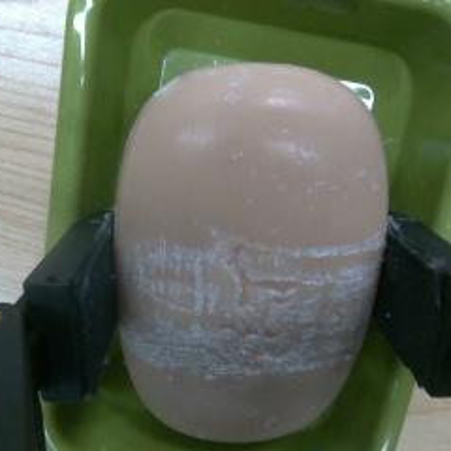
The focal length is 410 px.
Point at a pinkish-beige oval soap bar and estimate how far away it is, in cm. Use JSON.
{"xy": [250, 207], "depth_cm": 6.9}
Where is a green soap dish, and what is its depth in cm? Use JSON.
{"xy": [408, 51], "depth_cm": 10.4}
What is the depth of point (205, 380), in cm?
7.9
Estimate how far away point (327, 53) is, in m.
0.111
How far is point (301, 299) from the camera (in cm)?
7.5
